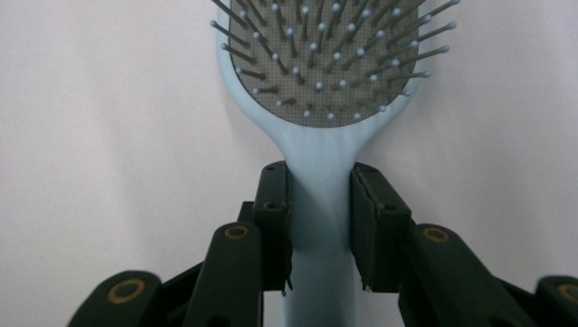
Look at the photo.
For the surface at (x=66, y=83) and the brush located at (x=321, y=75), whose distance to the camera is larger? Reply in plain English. The surface at (x=66, y=83) sits farther back.
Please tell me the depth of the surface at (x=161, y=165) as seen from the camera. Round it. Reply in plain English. Somewhere near 0.13 metres.
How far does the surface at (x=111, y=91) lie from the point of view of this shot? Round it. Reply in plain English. The surface at (x=111, y=91) sits about 0.13 metres away.
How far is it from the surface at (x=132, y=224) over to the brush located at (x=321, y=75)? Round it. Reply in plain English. Approximately 0.10 metres.
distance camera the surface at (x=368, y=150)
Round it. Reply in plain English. About 0.12 metres.
